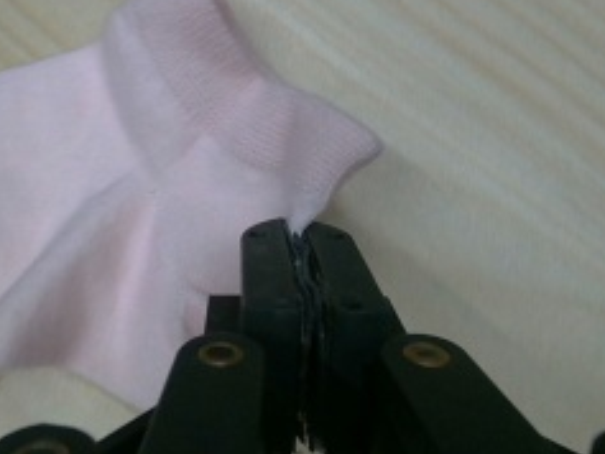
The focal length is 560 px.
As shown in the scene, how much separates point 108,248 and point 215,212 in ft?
0.07

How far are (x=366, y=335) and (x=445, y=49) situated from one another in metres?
0.09

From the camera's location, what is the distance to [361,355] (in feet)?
0.25

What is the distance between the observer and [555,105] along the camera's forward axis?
137mm

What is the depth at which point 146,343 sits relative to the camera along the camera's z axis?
0.10m

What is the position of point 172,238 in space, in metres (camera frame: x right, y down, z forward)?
(-0.026, 0.002, 0.107)

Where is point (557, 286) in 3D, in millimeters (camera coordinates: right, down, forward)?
(57, 14, 131)

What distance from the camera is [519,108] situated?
0.448ft

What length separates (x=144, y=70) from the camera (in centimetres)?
11.0

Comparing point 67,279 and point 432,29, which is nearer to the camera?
point 67,279

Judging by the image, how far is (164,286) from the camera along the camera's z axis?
10.6cm

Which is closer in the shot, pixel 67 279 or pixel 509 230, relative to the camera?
pixel 67 279

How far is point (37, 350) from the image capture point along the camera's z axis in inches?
3.88

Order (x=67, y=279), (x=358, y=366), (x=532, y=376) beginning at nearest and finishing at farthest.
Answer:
(x=358, y=366) < (x=67, y=279) < (x=532, y=376)

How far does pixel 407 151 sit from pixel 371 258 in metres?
0.03

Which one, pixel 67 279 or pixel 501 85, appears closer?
pixel 67 279

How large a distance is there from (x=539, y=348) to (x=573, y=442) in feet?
0.07

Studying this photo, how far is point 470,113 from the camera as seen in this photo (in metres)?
0.14

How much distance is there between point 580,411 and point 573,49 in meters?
0.08

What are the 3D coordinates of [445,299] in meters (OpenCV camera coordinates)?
(0.032, 0.016, 0.129)

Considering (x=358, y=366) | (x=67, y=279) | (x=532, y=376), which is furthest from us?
(x=532, y=376)

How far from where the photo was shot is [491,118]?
0.446ft

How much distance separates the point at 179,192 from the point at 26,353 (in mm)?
42
